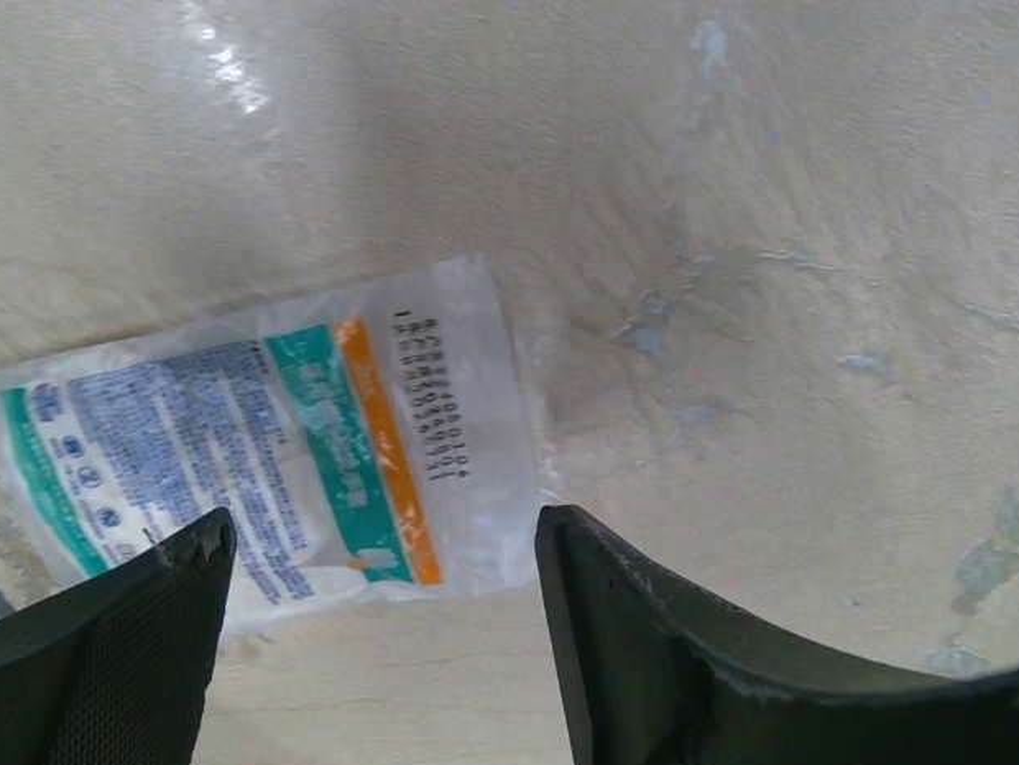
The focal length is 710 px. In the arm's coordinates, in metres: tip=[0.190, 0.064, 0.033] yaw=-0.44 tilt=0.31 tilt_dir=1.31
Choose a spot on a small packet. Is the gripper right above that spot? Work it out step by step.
Small packet: at (316, 412)
Where the gripper would land: (408, 459)
Offset right in the image ≈ -0.021 m
Offset up in the image ≈ 0.013 m
Image right, in the arm's axes = (cos(yaw), sin(yaw)) = (cos(-0.44), sin(-0.44)) = (0.905, -0.426)
Image up, in the arm's axes = (-sin(yaw), cos(yaw)) = (0.426, 0.905)
Move = offset right × image right + offset up × image up = -0.021 × (0.905, -0.426) + 0.013 × (0.426, 0.905) = (-0.013, 0.021) m
Goal = tip + move = (0.190, 0.064) + (-0.013, 0.021) = (0.177, 0.085) m
Distance to move = √((-0.013)² + 0.021²) = 0.025 m
Lined up (within 0.02 m)? 0.025 ≥ 0.02, so no
